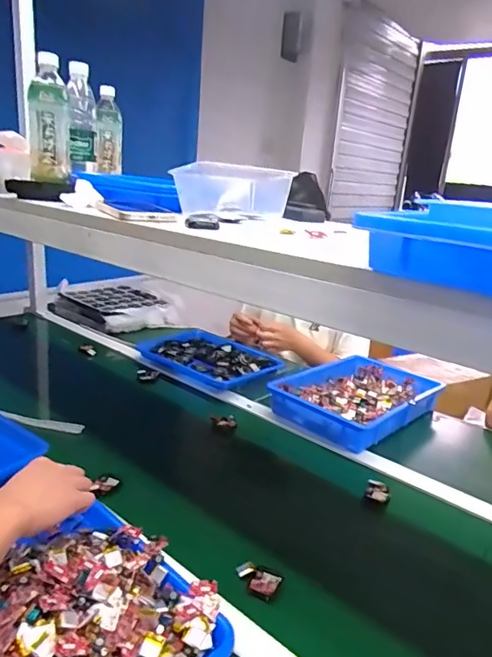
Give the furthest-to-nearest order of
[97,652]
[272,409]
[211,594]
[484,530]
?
[272,409], [484,530], [211,594], [97,652]

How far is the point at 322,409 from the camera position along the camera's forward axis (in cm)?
94.9

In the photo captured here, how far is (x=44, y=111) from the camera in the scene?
0.75 meters

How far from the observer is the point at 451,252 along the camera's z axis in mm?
326

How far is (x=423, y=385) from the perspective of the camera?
112.9cm

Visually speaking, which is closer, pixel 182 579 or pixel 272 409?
pixel 182 579

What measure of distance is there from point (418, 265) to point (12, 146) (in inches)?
45.47

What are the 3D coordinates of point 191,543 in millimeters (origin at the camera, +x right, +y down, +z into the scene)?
(-86, 336, 766)

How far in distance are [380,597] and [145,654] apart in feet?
1.39

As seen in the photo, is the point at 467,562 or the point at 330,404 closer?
the point at 467,562

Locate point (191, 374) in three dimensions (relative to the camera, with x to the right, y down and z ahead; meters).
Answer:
(-0.124, 0.105, 1.109)

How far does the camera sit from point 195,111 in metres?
2.35

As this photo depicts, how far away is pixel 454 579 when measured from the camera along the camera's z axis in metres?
0.73

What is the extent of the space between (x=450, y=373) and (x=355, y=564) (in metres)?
1.85

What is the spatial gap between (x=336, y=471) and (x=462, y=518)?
1.805 ft

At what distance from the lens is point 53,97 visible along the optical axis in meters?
0.75

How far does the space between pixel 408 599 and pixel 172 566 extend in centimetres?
38.4

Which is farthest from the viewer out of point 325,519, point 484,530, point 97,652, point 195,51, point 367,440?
point 195,51

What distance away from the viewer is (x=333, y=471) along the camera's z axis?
1.26 metres

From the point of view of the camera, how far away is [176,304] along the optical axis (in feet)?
5.11

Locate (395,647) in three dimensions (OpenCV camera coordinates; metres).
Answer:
(0.156, 0.333, 0.512)

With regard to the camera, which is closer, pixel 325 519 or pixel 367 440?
pixel 367 440

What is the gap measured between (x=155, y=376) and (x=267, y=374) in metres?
0.26
